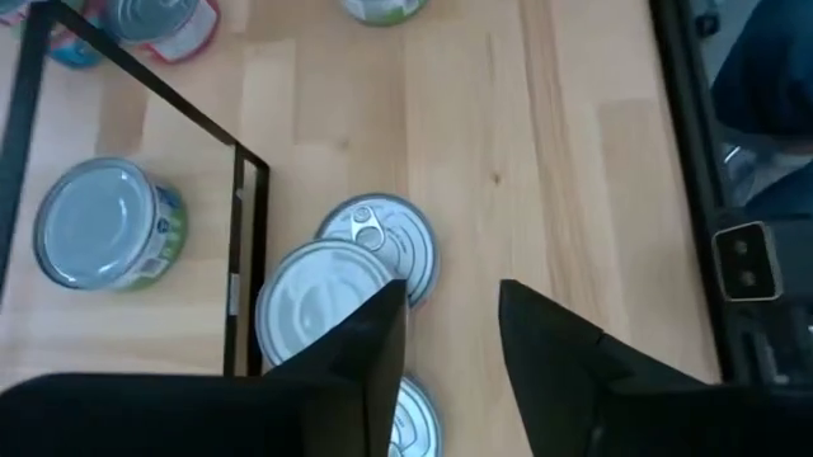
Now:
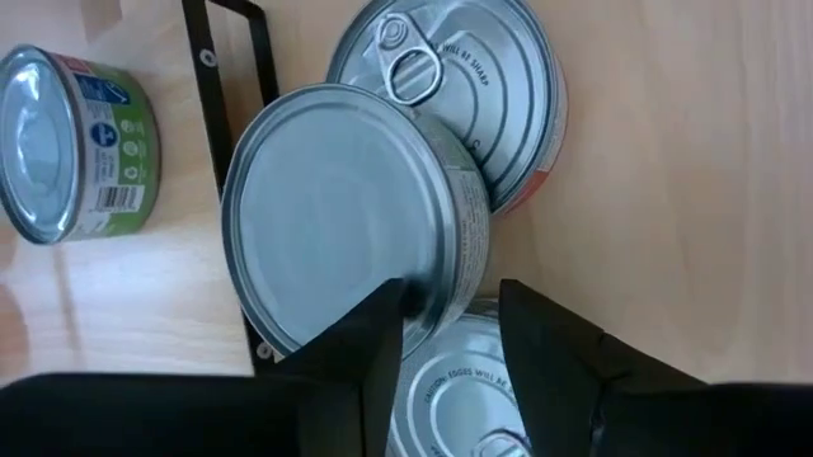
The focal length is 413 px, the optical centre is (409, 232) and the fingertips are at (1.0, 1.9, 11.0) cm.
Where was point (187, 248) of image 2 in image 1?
[187, 308]
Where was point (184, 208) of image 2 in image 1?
[194, 281]
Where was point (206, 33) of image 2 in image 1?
[242, 179]
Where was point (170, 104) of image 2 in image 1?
[203, 214]
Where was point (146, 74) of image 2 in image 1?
[185, 190]
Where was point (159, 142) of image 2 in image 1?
[185, 235]
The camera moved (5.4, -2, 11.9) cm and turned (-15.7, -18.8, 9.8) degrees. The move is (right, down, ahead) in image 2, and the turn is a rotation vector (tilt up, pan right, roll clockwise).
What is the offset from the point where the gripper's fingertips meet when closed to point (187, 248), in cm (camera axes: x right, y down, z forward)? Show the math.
Same point in image 1: (187, 308)
Lens distortion: small
Without the rotation = (187, 308) rotated by (15.7, 18.8, -9.8) degrees = (347, 213)
Shift in x = 347 - 187 = 160 px
Pixels from centre = 347 - 409 = -62 px
Depth = (focal length * move right - pixels from centre * move ahead) / shift = (413 * 5.4 - (-62) * 11.9) / 160 = (2230.2 - (-737.8)) / 160 = 2968 / 160 = 18.6 cm
Right of the camera = (x - centre x) * depth / focal length = (187 - 409) * 18.6 / 413 = -10.0 cm
Down from the camera = (y - centre y) * depth / focal length = (248 - 232) * 18.6 / 413 = 0.7 cm
From the fingertips = (right, down, depth) - fingertips = (-10.0, 0.7, 18.6) - (1.0, 1.9, 11.0) = (-11.0, -1.2, 7.6) cm
Between the fingers? no
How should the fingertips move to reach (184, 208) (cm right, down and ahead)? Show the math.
Same point in image 1: (194, 281)
Lens distortion: small
Without the rotation = (194, 281) rotated by (15.7, 18.8, -9.8) degrees = (347, 189)
Shift in x = 347 - 184 = 163 px
Pixels from centre = 347 - 409 = -62 px
Depth = (focal length * move right - pixels from centre * move ahead) / shift = (413 * 5.4 - (-62) * 11.9) / 163 = (2230.2 - (-737.8)) / 163 = 2968 / 163 = 18.2 cm
Right of the camera = (x - centre x) * depth / focal length = (184 - 409) * 18.2 / 413 = -9.9 cm
Down from the camera = (y - centre y) * depth / focal length = (208 - 232) * 18.2 / 413 = -1.1 cm
From the fingertips = (right, down, depth) - fingertips = (-9.9, -1.1, 18.2) - (1.0, 1.9, 11.0) = (-10.9, -3.0, 7.2) cm
Between the fingers? no
